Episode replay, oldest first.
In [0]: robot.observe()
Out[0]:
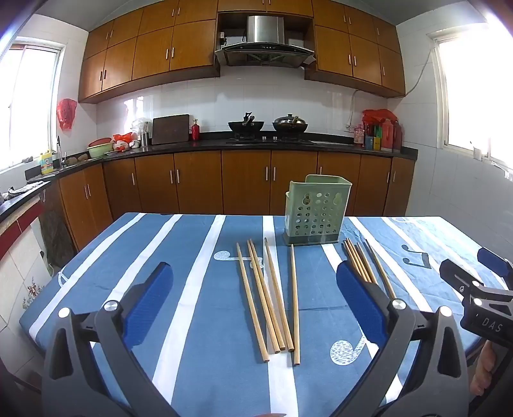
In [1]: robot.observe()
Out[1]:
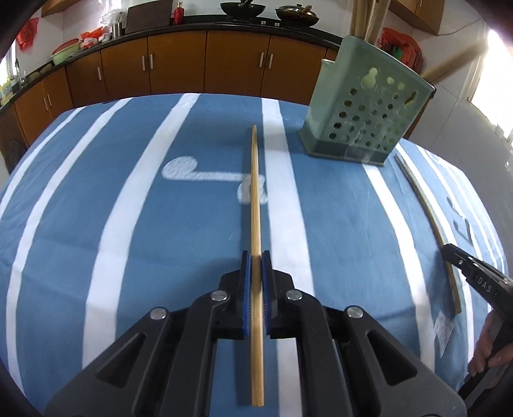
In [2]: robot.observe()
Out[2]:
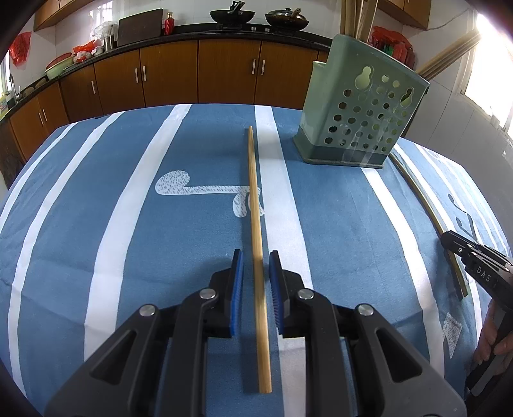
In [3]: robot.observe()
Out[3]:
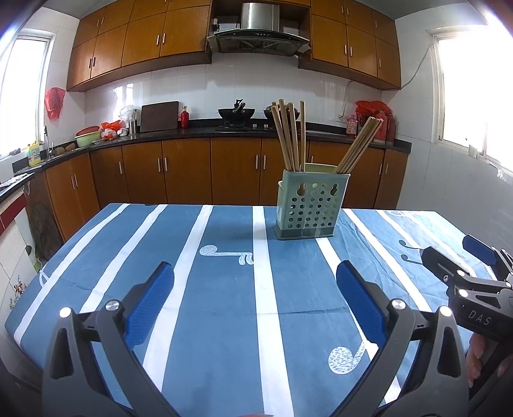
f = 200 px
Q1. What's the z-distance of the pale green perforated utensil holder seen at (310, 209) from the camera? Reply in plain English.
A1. The estimated depth of the pale green perforated utensil holder seen at (310, 209) from the camera is 14.7 inches.

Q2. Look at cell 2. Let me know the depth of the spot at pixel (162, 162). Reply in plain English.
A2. From where the picture was taken, the spot at pixel (162, 162) is about 7.3 inches away.

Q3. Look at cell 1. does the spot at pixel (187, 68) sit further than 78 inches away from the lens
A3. No

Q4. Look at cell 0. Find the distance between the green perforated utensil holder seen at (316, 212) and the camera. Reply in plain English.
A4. The distance from the camera to the green perforated utensil holder seen at (316, 212) is 15.6 inches.

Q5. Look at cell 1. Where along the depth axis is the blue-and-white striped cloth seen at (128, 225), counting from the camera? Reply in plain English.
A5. The blue-and-white striped cloth seen at (128, 225) has a depth from the camera of 5.2 inches.

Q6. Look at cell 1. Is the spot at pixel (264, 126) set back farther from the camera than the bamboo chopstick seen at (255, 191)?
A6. Yes

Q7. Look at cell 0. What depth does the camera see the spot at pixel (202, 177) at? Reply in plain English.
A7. The spot at pixel (202, 177) is at a depth of 58.9 inches.

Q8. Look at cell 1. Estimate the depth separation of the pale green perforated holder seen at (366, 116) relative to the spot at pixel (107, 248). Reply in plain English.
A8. With the spot at pixel (107, 248) set to zero depth, the pale green perforated holder seen at (366, 116) sits at 2.2 inches.

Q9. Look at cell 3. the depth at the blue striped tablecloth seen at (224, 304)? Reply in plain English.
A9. The range from the camera to the blue striped tablecloth seen at (224, 304) is 9.6 inches.

